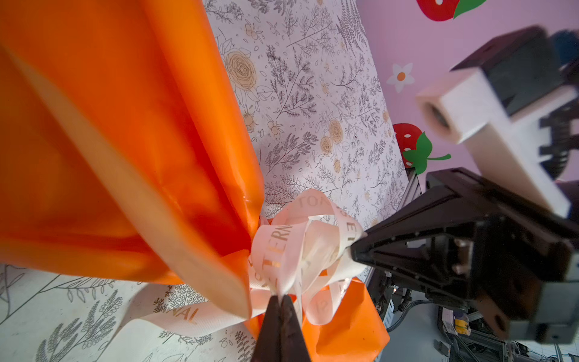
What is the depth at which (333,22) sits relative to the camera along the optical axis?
14.28 inches

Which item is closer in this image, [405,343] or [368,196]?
[368,196]

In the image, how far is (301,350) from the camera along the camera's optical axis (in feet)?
0.205

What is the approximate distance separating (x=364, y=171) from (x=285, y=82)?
0.736 feet

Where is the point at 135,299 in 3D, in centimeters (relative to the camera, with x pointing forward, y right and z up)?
(15.2, -10.9, -7.7)

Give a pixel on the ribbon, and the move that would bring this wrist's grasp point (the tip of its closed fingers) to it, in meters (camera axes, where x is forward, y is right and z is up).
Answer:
(282, 250), offset (0.009, 0.002, 0.022)

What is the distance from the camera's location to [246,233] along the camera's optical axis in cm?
15.1

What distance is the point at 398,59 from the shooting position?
0.488 metres

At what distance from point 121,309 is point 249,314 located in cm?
10.6

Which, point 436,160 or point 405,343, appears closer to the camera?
point 405,343

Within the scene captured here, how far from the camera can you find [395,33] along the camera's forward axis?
18.36 inches

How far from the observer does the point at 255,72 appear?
0.240 meters

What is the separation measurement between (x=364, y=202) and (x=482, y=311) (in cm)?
26.7

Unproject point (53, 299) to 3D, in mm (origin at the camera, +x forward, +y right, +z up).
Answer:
(125, -142, -64)

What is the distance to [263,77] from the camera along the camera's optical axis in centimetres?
24.7

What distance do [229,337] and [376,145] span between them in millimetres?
422

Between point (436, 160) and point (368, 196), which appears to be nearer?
point (368, 196)

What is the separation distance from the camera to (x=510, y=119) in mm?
98
